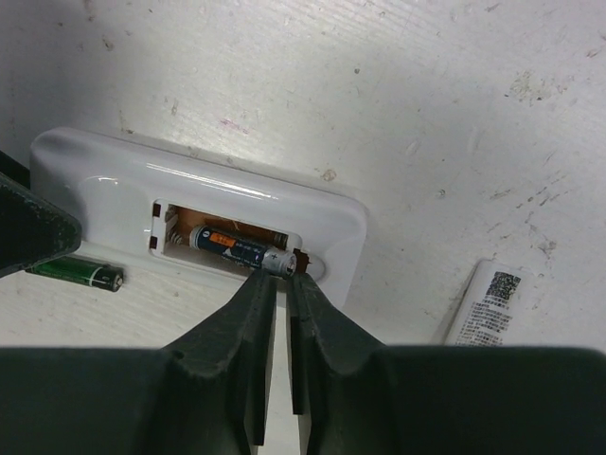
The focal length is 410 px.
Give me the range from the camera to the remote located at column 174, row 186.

approx. 146 mm

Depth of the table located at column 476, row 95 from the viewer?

approx. 146 mm

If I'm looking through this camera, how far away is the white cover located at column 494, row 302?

approx. 172 mm

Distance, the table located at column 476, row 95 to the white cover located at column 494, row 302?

approx. 83 mm

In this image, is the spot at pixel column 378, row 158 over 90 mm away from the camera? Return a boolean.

true

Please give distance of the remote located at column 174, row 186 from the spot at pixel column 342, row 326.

approx. 86 mm

